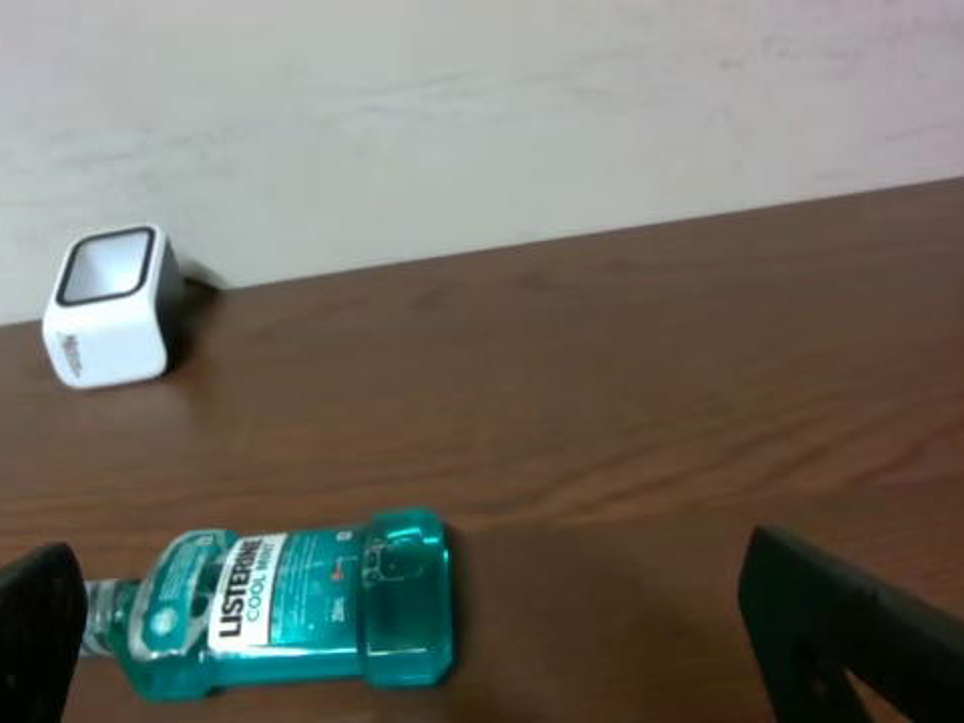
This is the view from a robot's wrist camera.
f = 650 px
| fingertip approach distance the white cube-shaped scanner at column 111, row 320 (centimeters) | 36.3 |
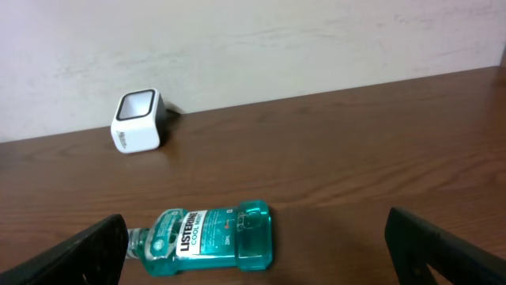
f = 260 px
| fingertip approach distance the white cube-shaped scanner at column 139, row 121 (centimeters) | 37.0 |
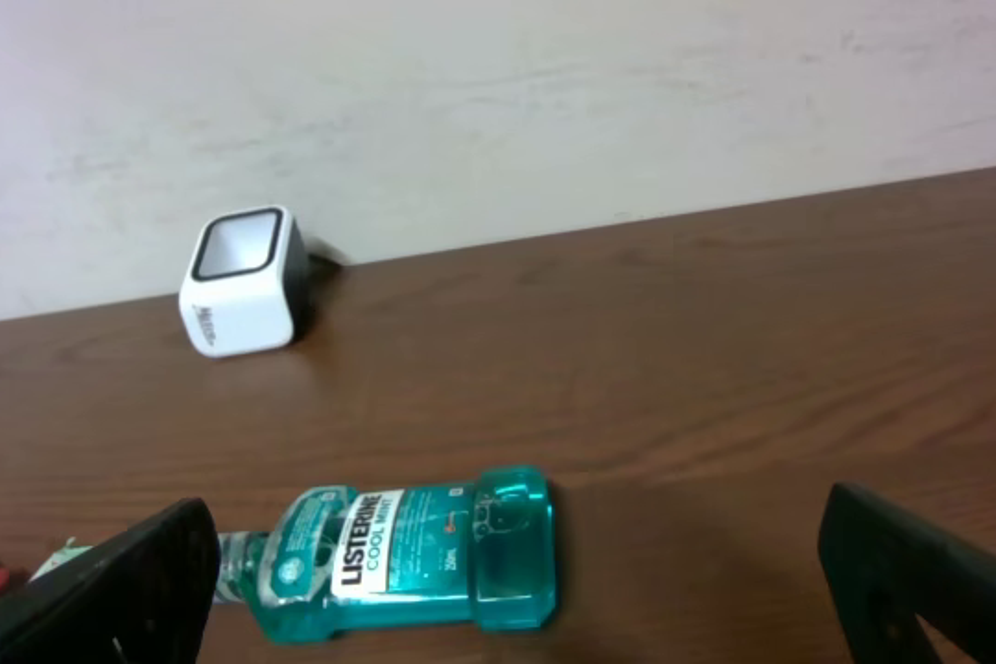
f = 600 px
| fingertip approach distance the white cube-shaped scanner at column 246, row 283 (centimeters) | 36.9 |
